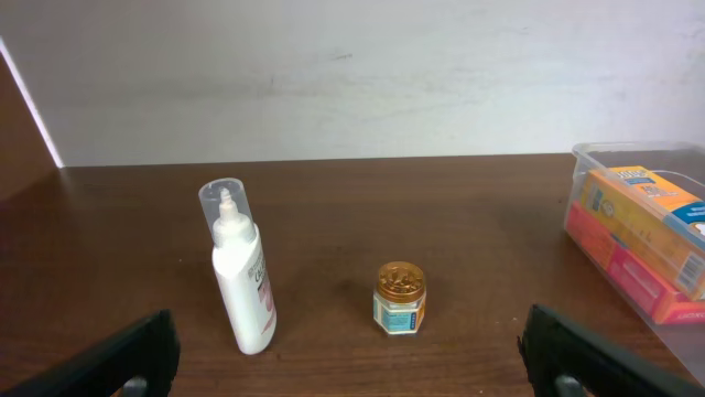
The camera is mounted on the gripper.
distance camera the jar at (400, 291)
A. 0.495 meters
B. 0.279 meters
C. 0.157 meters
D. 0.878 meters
B
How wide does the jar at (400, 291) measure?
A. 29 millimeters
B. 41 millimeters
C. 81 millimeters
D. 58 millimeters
B
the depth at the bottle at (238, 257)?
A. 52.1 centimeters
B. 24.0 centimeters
B
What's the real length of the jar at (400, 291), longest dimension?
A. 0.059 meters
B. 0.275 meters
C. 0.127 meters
A
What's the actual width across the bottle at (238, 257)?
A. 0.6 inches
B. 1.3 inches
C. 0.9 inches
B
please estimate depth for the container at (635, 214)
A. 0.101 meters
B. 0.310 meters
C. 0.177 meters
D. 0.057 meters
B
